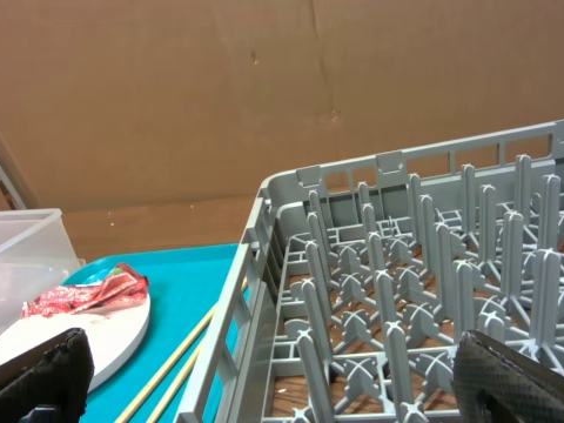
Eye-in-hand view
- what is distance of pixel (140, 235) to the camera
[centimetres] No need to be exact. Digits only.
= 66
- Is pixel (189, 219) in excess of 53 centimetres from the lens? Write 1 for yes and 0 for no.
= 1
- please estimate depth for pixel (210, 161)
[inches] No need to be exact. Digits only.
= 27
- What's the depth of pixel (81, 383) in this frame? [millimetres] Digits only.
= 90
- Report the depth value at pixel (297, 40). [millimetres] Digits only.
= 552
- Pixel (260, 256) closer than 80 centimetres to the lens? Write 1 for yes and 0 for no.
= 1
